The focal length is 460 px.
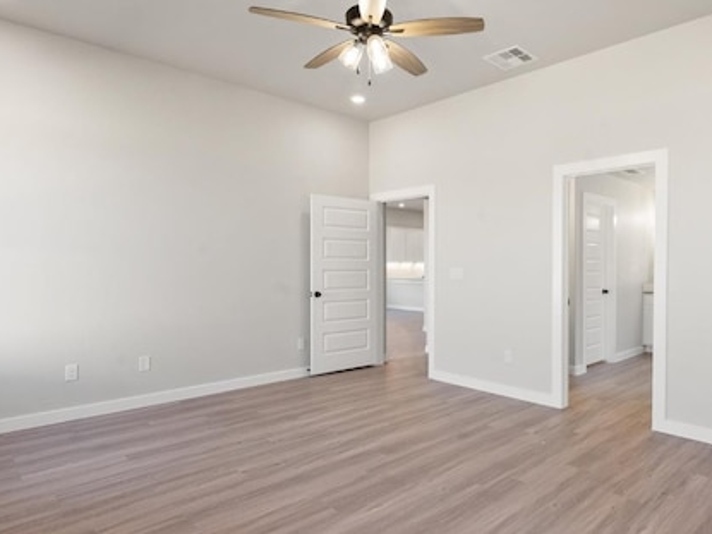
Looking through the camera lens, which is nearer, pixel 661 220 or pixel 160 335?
pixel 661 220

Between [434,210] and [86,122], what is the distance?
3.40 meters

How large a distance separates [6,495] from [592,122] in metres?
4.92

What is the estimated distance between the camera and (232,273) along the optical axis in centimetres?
521

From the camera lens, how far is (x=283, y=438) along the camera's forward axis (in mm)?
3652

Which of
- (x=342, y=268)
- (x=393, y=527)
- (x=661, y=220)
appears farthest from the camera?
(x=342, y=268)

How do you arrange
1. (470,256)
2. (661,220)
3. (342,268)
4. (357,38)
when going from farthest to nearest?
(342,268) > (470,256) > (661,220) > (357,38)

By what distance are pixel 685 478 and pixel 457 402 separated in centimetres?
207

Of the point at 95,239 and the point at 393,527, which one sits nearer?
the point at 393,527

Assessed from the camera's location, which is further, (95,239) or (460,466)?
(95,239)

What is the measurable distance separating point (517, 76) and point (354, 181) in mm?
2468

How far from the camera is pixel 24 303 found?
164 inches

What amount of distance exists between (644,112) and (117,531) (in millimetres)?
4487

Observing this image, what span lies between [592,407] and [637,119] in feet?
8.45

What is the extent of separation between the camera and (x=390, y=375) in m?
5.65

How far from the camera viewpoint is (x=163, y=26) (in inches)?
157

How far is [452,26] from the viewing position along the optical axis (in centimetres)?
260

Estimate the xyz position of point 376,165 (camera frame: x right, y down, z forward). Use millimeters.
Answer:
(318, -1341, 6189)

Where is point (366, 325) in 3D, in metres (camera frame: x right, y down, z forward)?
(0.18, 0.76, 6.06)

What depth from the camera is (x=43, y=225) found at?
423 centimetres

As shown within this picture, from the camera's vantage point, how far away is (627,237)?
20.4ft

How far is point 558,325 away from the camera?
413 cm

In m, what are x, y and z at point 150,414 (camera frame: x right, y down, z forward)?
(-1.77, 1.31, 4.42)
